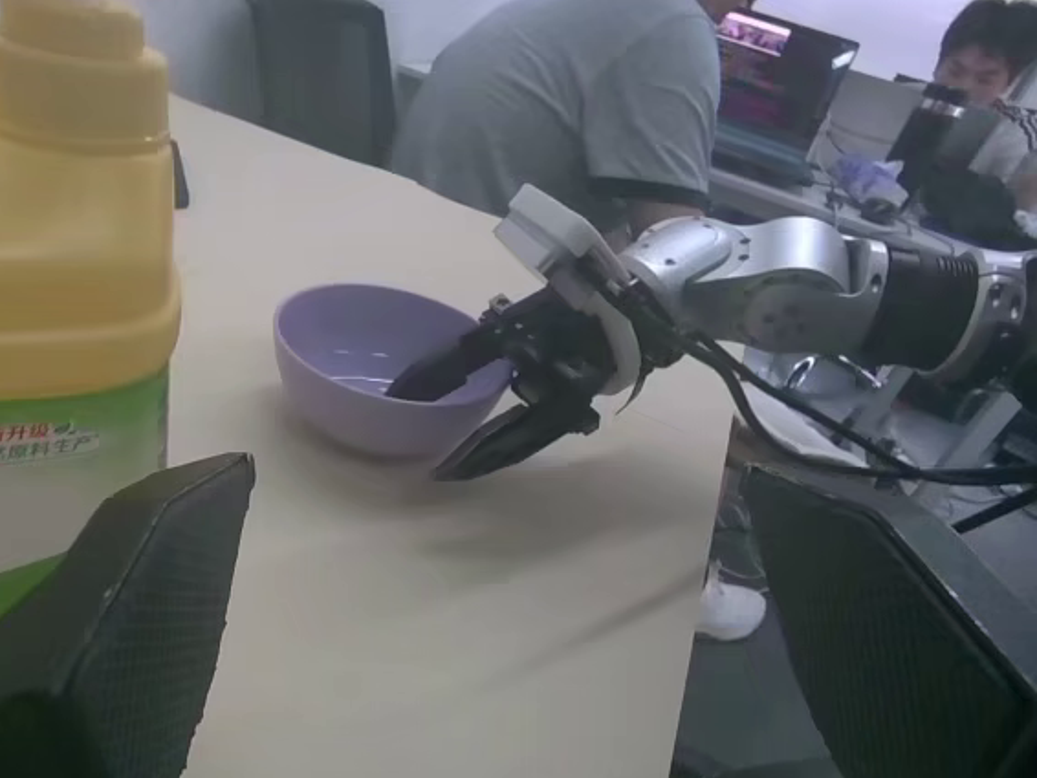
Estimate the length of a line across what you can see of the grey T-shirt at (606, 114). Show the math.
True size ≈ 40.0 cm
Edge pixels: (407, 114), (715, 114)
Size in the image = 715 − 407 = 308 px
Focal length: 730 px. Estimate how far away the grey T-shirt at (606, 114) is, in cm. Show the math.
Depth = focal length × true size / size in the image = 730 × 40.0 / 308 = 94.8 cm
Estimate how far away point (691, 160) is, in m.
0.898
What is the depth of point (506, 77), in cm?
90.8
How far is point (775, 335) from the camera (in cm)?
36.0
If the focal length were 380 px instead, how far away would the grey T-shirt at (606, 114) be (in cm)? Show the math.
Depth = focal length × true size / size in the image = 380 × 40.0 / 308 = 49.4 cm
